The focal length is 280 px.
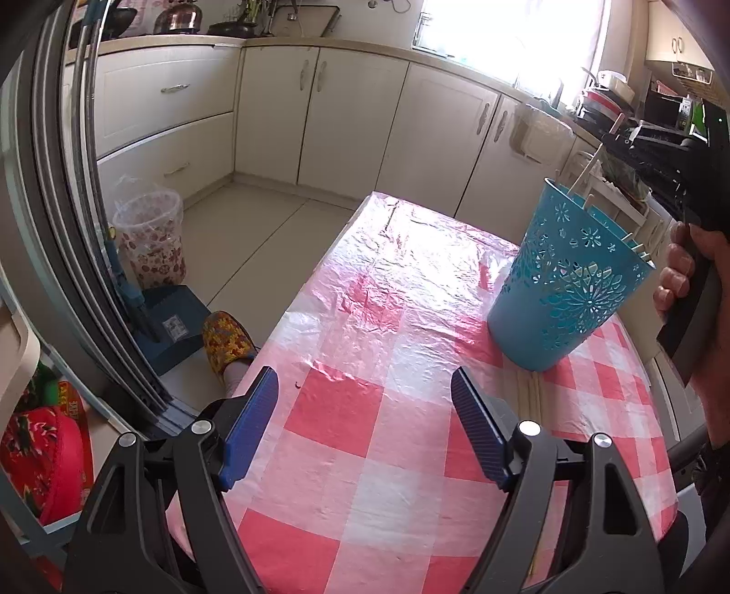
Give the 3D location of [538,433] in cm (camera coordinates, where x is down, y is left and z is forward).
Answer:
(4.1, -5.2, 6.4)

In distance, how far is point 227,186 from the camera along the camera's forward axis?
1261 millimetres

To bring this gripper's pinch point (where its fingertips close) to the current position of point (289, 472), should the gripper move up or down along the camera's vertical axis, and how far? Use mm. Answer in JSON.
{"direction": "down", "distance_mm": 67}

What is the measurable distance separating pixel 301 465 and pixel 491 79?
122.3 centimetres

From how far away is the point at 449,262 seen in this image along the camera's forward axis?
34.2cm

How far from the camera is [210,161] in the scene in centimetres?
103.8

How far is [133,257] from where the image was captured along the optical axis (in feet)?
1.900

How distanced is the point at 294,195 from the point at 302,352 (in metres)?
1.254

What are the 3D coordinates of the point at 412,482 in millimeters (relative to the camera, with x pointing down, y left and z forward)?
(117, -31, 147)

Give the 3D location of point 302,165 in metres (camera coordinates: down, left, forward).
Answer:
(-0.604, 0.281, 1.178)

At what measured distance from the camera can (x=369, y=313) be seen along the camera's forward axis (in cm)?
24.8

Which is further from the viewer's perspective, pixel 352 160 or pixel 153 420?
pixel 352 160

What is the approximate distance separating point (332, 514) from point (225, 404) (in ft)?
0.323

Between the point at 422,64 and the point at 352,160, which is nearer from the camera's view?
the point at 422,64

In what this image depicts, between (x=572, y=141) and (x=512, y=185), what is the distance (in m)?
0.367

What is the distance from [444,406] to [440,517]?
0.282ft

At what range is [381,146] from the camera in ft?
3.437

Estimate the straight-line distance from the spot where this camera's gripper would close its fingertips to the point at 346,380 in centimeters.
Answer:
6.8

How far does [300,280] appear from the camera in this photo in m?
0.911

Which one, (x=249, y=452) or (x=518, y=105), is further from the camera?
(x=518, y=105)

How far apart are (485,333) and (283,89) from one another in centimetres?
124.3

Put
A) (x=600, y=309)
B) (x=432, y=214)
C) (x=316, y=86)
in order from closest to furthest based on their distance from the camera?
(x=600, y=309), (x=432, y=214), (x=316, y=86)

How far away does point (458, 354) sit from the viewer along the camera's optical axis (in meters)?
0.237

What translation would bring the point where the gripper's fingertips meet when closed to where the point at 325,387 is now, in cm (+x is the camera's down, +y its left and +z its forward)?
(2.8, 2.6, 5.4)

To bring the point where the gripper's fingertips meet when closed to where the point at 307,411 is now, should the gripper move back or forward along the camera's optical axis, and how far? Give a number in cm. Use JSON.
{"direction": "forward", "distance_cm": 3.8}

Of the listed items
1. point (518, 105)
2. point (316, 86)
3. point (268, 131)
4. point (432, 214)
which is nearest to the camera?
point (432, 214)

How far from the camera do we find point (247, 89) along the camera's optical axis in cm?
94.6
